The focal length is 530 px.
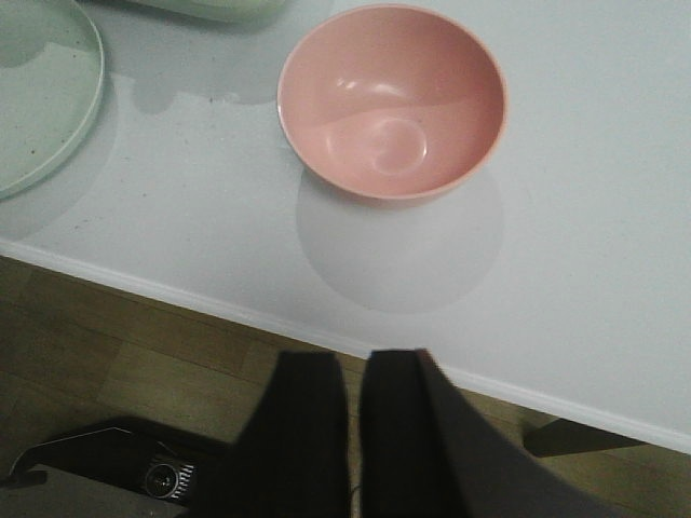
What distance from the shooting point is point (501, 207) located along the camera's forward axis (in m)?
0.353

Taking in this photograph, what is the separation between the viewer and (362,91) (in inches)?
14.49

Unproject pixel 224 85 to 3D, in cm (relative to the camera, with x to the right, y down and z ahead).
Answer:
(-8.5, -11.6, 38.4)

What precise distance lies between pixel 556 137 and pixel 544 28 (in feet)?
0.315

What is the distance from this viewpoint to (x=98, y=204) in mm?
349

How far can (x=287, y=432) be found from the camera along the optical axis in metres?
0.081

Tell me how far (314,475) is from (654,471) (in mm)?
1183

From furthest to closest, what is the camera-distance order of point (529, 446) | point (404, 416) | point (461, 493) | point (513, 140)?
point (529, 446)
point (513, 140)
point (404, 416)
point (461, 493)

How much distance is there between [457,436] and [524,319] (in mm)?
268

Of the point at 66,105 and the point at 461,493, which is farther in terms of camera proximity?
the point at 66,105

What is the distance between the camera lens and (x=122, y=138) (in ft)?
1.202

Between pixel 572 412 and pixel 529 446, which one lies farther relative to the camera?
pixel 529 446

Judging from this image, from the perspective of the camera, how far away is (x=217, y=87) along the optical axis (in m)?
0.384

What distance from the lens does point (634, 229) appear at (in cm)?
34.8

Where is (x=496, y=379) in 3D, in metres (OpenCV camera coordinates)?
(0.090, 0.078, 0.314)

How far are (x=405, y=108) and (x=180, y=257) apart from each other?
0.180 metres

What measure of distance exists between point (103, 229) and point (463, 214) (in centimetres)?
23.4

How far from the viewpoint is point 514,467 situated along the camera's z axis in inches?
2.81

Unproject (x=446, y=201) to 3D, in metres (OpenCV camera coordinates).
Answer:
(0.070, -0.030, 0.355)

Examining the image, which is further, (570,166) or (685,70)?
(685,70)

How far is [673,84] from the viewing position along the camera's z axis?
389mm

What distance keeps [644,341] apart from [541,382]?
0.069 meters

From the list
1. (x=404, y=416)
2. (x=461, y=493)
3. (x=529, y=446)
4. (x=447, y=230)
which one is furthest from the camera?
(x=529, y=446)
